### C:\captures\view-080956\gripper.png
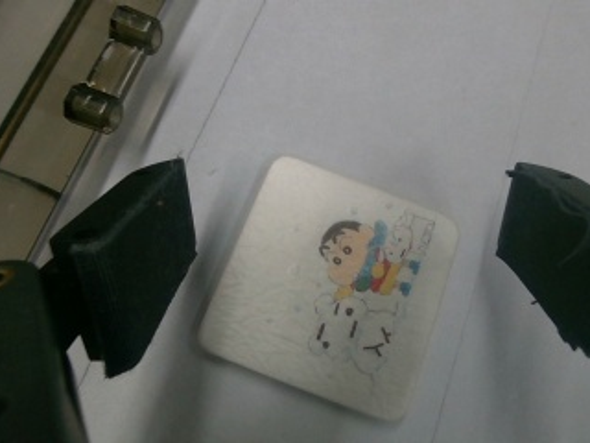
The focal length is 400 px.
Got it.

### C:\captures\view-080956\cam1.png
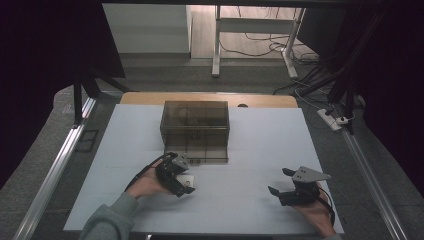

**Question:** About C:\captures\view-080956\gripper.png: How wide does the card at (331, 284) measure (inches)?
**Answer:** 2.3

